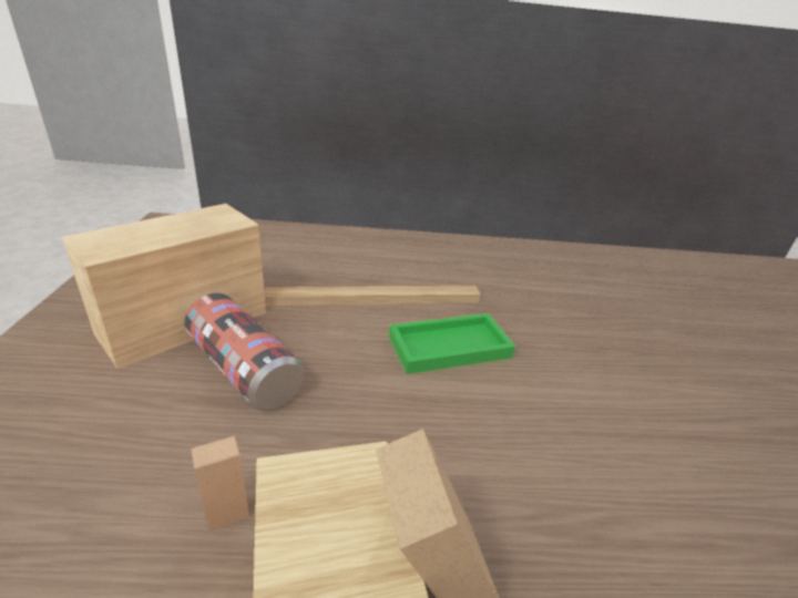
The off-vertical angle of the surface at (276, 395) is 0°.
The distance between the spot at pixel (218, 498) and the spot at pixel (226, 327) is 16 centimetres.
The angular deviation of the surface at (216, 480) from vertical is 0°.
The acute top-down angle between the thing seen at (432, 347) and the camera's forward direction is 69°.
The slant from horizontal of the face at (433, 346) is 0°.
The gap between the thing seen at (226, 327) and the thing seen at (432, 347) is 10 centimetres.
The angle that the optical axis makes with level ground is 32°.
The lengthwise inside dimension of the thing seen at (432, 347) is 11 centimetres.
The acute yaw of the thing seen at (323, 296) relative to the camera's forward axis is 78°.
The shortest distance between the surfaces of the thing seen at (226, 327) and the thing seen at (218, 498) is 7 centimetres.
